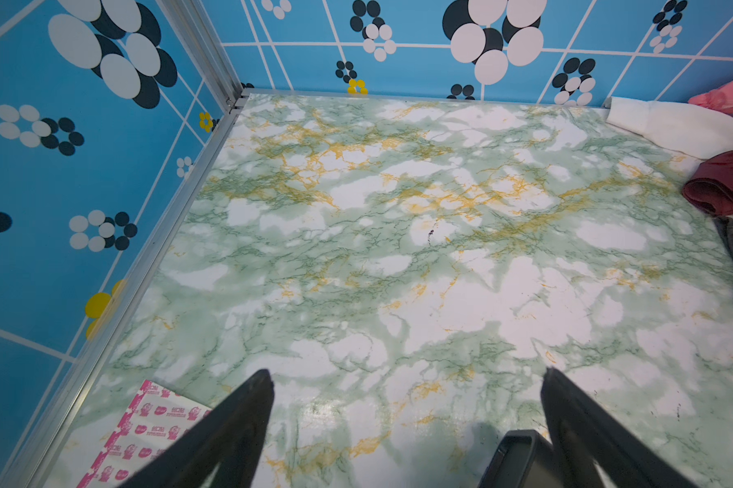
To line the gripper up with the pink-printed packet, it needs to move 0.216 meters left.
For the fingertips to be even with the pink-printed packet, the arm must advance 0.090 meters.
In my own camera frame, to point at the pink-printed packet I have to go down.
